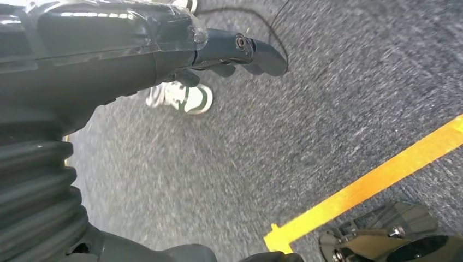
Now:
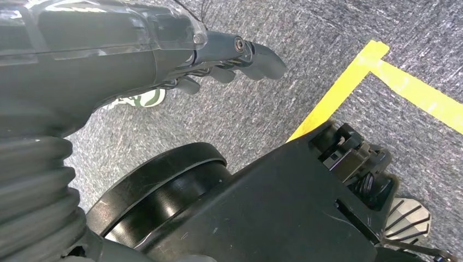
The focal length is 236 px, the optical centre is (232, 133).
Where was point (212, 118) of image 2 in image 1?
[256, 142]
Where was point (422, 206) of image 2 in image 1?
out of view
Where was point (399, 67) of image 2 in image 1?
out of view
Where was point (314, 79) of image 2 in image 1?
[388, 131]
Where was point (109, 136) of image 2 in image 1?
[145, 131]
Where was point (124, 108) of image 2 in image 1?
[166, 108]
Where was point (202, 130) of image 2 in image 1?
[242, 152]
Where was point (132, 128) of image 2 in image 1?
[170, 129]
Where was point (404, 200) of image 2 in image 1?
out of view
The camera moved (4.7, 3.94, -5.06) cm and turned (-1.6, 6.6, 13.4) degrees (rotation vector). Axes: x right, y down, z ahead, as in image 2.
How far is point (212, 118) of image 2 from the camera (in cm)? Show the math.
Same point in image 1: (256, 142)
Lens distortion: small
With the camera's turn undone = (256, 142) rotated by (1.6, -6.6, -13.4) degrees = (230, 133)
Parallax in x = 230 - 212 = 18 px
Pixels from centre = 230 - 232 = -2 px
Depth = (focal length · move right - pixels from centre · move ahead) / parallax = (236 · 4.7 - (-2) · (-5.06)) / 18 = (1109.2 - 10.12) / 18 = 1099.08 / 18 = 61.1 cm
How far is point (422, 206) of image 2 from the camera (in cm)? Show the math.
Same point in image 1: out of view, so can't triangulate
Depth ≈ 42.1 cm
